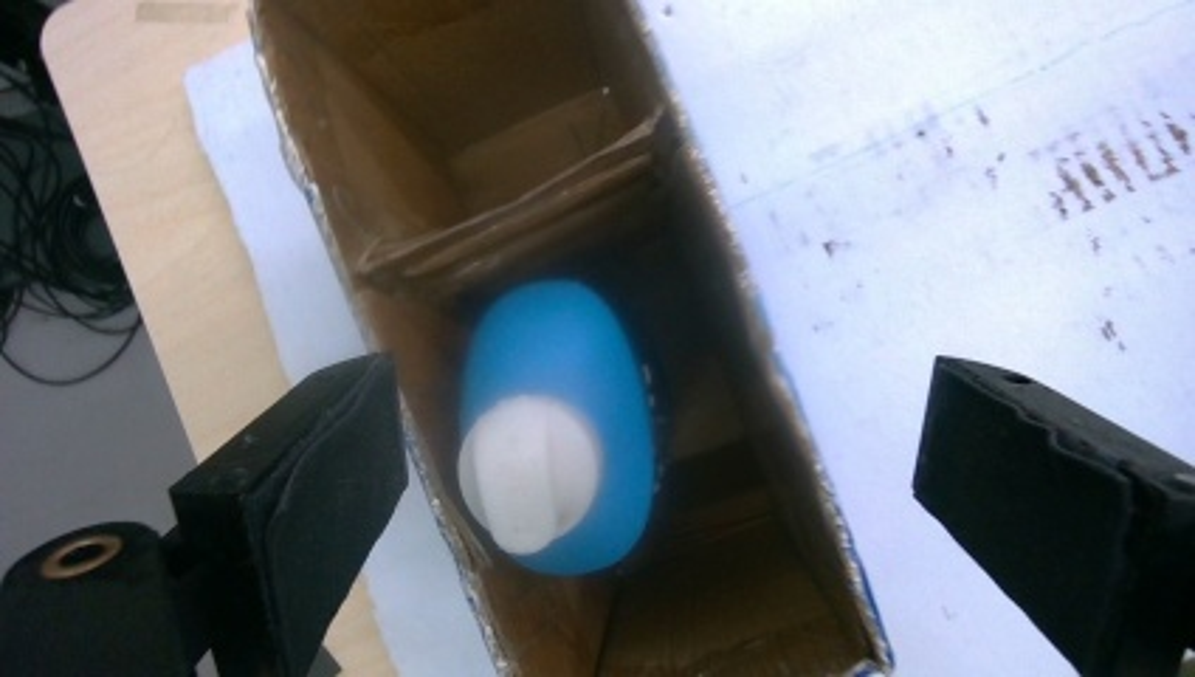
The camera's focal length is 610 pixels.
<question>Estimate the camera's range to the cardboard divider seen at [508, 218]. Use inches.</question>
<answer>7.3in</answer>
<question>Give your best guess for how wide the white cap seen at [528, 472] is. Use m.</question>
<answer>0.031m</answer>
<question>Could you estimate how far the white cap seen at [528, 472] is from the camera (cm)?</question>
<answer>12.9cm</answer>
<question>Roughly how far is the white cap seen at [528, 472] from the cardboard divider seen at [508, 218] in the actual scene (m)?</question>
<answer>0.086m</answer>
